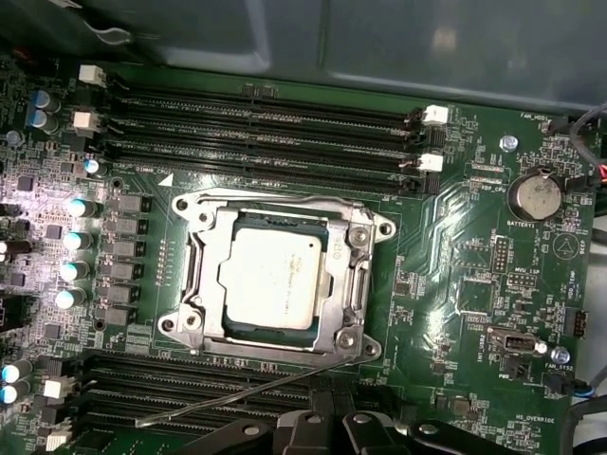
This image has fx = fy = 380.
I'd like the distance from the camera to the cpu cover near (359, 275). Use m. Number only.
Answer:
0.166
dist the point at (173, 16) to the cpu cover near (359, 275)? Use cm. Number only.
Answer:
12.8
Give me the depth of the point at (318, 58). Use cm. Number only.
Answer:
15.2
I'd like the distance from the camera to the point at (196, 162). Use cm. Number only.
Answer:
17.3
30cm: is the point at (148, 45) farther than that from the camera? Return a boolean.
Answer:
false
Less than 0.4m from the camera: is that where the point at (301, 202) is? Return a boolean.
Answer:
true
